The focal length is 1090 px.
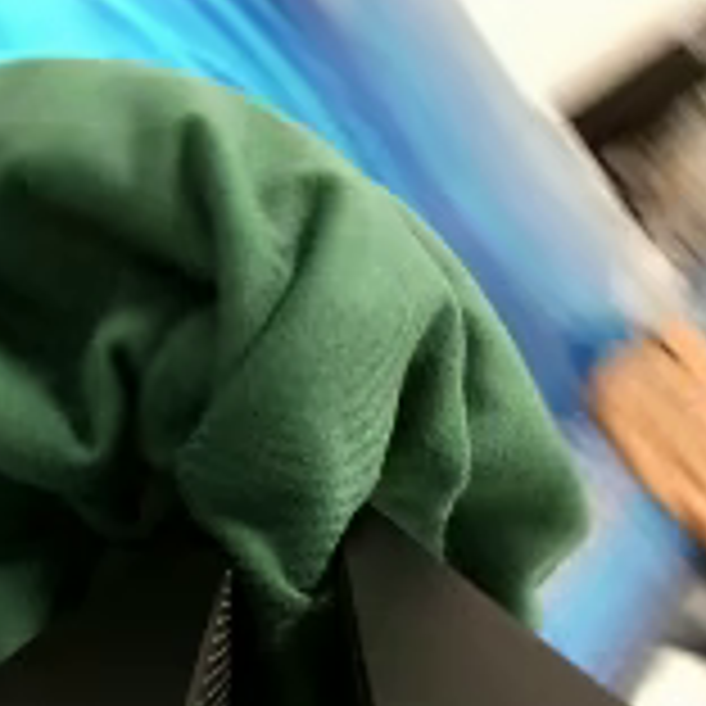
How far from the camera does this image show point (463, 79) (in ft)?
3.788

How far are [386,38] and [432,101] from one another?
7.8 centimetres

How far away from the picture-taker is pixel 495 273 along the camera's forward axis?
102.2 centimetres

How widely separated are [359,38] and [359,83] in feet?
0.219

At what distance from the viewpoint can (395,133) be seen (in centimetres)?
100.9

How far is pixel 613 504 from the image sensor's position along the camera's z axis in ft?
3.197

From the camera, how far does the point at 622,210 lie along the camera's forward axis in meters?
1.283

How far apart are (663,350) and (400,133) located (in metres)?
0.348

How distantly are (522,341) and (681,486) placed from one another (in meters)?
0.205

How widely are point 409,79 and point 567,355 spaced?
311 millimetres

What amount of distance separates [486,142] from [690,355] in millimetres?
304

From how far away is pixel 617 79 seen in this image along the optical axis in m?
2.878

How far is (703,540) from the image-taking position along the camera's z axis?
1.029 m

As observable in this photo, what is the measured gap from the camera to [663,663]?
0.914 metres

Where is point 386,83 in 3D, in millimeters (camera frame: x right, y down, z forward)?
(32, -256, 1039)

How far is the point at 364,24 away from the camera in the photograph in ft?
3.486

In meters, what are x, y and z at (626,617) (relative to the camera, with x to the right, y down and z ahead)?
(0.225, 0.219, 0.911)

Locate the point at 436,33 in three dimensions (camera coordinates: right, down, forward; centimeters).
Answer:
(8.8, -33.9, 116.1)

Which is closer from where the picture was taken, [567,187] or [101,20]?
[101,20]
